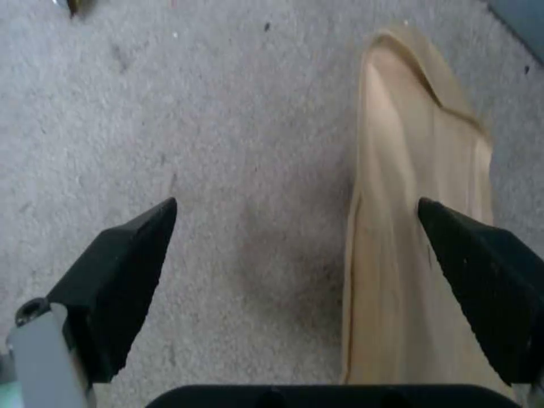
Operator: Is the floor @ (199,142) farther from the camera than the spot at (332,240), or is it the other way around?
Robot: the floor @ (199,142)
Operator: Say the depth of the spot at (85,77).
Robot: 225 mm
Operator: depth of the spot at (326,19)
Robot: 217 mm
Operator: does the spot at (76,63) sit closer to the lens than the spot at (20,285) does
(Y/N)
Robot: N
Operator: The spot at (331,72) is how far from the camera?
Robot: 204 mm
